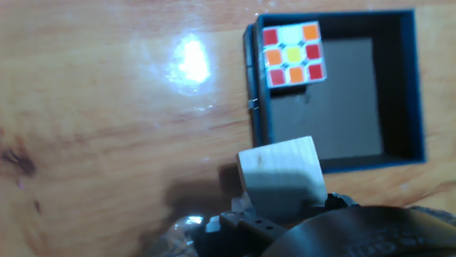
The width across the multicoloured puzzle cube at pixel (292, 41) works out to 5.5 centimetres.
